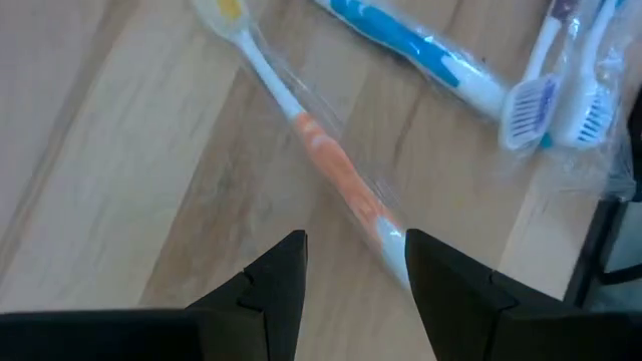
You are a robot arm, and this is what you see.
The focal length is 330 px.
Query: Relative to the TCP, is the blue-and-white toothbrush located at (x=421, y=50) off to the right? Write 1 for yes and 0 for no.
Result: 1
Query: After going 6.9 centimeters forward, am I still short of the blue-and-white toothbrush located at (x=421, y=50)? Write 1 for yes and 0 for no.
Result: 0
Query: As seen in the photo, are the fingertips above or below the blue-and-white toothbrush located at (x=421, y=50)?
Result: In the photo, the fingertips are below the blue-and-white toothbrush located at (x=421, y=50).
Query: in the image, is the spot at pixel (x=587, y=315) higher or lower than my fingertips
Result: In the image, the spot at pixel (x=587, y=315) appears lower than the fingertips.
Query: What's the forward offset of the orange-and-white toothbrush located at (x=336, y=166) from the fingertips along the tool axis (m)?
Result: 0.032 meters along the approach axis.
